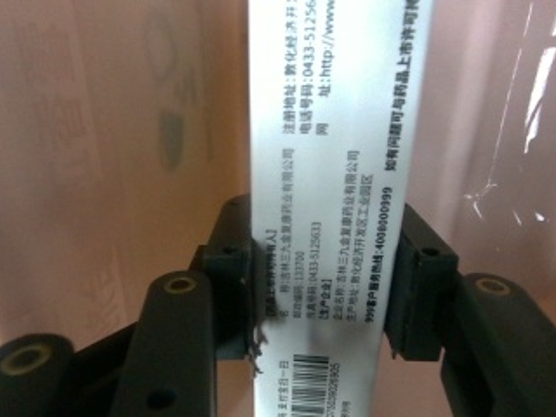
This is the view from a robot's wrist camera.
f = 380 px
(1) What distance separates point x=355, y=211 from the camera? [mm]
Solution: roughly 77 mm
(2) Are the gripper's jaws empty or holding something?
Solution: The jaws are closed around an object and holding it.
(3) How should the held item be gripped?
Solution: Hold it gently by its sides so it doesn't get crushed.
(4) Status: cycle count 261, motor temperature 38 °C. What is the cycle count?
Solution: The cycle count is 261.
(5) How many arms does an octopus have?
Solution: An octopus has eight arms.
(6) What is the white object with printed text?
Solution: Box
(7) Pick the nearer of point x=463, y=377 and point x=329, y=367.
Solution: point x=463, y=377
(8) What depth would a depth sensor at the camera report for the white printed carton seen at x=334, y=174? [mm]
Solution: roughly 74 mm
